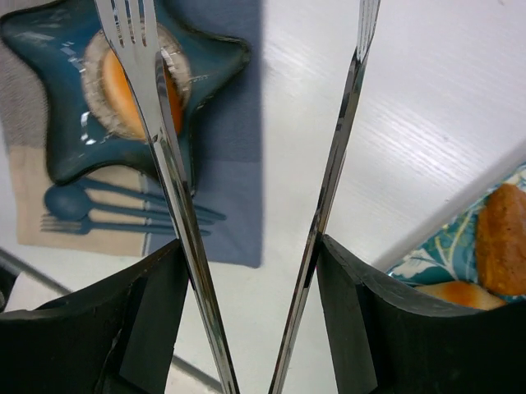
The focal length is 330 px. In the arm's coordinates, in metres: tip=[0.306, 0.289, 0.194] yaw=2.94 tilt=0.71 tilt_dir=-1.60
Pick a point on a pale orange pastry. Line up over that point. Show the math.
Pale orange pastry: pixel (463, 293)
Spot straight below the gripper: (284, 189)
Gap right in the image ≈ 0.155 m
Gap up in the image ≈ -0.085 m
Image right, in the arm's axes = (cos(yaw), sin(yaw)) = (cos(2.94), sin(2.94)) = (-0.980, 0.200)
Image up, in the arm's axes = (-sin(yaw), cos(yaw)) = (-0.200, -0.980)
Move = gap right · image right + gap up · image up = 0.155 · (-0.980, 0.200) + (-0.085) · (-0.200, -0.980) = (-0.135, 0.114) m
New position = tip + move = (0.306, 0.289) + (-0.135, 0.114) = (0.171, 0.403) m
Distance to move = √((-0.135)² + 0.114²) = 0.177 m
Lined up already (within 0.02 m)? 0.177 ≥ 0.02, so no
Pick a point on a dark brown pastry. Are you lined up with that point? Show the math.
Dark brown pastry: pixel (501, 226)
Spot straight below the gripper: (284, 189)
Gap right in the image ≈ 0.181 m
Gap up in the image ≈ -0.025 m
Image right, in the arm's axes = (cos(yaw), sin(yaw)) = (cos(2.94), sin(2.94)) = (-0.980, 0.200)
Image up, in the arm's axes = (-sin(yaw), cos(yaw)) = (-0.200, -0.980)
Move = gap right · image right + gap up · image up = 0.181 · (-0.980, 0.200) + (-0.025) · (-0.200, -0.980) = (-0.172, 0.061) m
New position = tip + move = (0.306, 0.289) + (-0.172, 0.061) = (0.134, 0.350) m
Distance to move = √((-0.172)² + 0.061²) = 0.182 m
Lined up (within 0.02 m)? 0.182 ≥ 0.02, so no
